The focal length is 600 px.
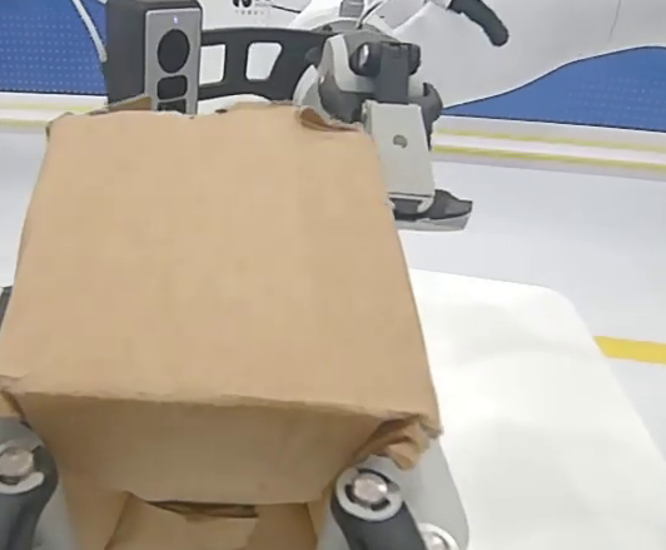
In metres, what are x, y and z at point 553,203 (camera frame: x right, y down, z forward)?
(0.878, -0.279, 2.696)

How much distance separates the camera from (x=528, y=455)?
49.8 centimetres

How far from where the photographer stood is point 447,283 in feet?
2.403

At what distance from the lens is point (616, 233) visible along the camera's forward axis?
2.482 metres

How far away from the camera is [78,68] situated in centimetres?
301.3

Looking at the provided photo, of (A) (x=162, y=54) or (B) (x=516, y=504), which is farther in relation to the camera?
(B) (x=516, y=504)

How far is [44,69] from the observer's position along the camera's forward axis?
301.4cm

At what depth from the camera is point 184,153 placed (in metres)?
0.112

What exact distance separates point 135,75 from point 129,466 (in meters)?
0.208

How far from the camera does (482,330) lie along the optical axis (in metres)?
0.651

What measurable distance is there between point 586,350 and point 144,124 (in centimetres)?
61.5

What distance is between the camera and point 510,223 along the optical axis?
2.496m

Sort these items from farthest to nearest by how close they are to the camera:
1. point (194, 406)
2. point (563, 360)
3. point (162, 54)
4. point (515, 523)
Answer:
point (563, 360) > point (515, 523) > point (162, 54) > point (194, 406)

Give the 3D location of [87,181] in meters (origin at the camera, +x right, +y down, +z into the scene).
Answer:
(-0.044, -0.017, 0.104)

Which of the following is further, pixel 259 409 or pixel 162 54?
pixel 162 54

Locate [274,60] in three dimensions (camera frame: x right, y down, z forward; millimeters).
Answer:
(-31, -113, 332)

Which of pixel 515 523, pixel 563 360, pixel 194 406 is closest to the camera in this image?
pixel 194 406

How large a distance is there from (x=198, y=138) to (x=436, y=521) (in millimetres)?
81

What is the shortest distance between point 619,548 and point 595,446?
10.3 cm

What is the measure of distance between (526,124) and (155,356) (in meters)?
3.447

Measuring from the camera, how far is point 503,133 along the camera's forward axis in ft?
10.904

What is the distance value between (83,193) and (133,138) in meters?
0.017
